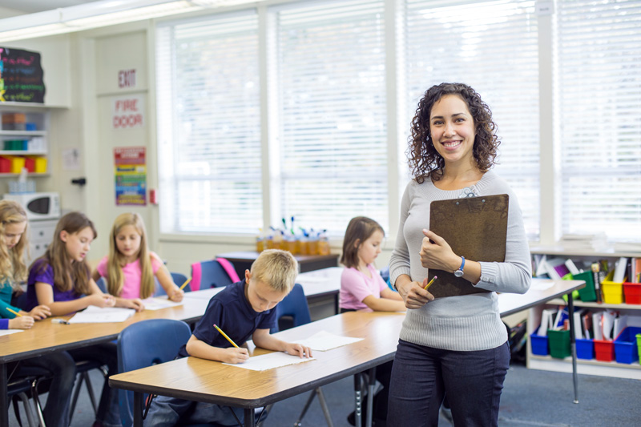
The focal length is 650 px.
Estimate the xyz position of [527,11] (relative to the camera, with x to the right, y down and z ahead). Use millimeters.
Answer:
(1496, -1458, 4730)

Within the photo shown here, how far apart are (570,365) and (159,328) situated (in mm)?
2979

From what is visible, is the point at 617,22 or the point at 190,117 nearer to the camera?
the point at 617,22

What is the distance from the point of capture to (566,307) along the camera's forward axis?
450 centimetres

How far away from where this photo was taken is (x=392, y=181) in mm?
5242

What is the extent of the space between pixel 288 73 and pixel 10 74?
279 cm

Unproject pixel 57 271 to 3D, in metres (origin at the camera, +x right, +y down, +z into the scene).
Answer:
(-1.34, 0.30, 3.32)

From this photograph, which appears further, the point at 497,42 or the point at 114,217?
the point at 114,217

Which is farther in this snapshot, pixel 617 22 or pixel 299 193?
pixel 299 193

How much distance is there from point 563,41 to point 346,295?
104 inches

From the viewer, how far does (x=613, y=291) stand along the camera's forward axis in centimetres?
427

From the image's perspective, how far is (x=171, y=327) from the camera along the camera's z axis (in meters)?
2.60

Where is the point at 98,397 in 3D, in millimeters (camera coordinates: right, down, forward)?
(-1372, 1141, 4055)

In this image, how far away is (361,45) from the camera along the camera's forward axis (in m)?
5.37

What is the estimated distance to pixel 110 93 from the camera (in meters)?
6.61

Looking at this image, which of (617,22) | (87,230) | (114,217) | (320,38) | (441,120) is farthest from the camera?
(114,217)

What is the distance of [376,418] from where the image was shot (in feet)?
9.53

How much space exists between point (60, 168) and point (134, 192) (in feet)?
3.21

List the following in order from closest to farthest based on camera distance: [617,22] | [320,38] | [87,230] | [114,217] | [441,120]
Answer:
[441,120] < [87,230] < [617,22] < [320,38] < [114,217]

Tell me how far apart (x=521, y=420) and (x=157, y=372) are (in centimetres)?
217

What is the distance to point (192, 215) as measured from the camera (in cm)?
634

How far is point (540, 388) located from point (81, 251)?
2819 millimetres

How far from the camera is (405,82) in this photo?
17.2 feet
